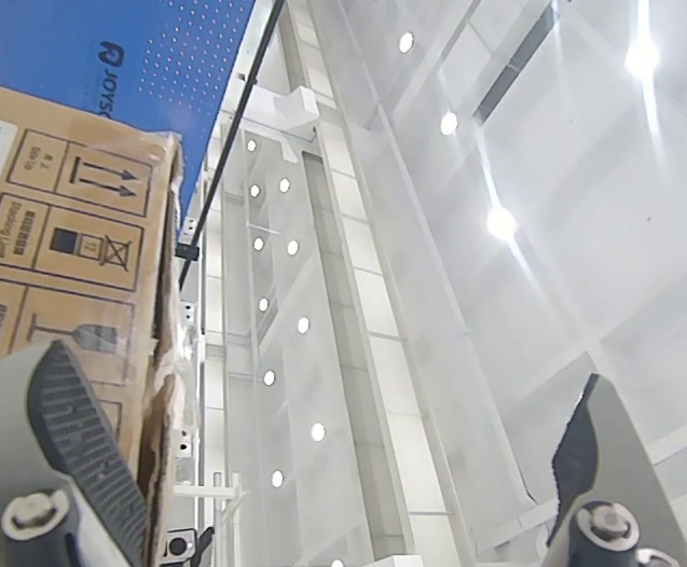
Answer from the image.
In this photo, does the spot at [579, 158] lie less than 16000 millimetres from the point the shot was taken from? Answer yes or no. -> yes
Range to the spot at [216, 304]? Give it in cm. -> ~1159.8 centimetres
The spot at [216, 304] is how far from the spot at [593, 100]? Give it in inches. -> ~318.8 inches
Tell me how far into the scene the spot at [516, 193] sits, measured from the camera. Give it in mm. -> ~9139 millimetres
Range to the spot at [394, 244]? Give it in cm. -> ~1059.0 centimetres
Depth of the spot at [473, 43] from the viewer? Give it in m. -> ~10.162 metres
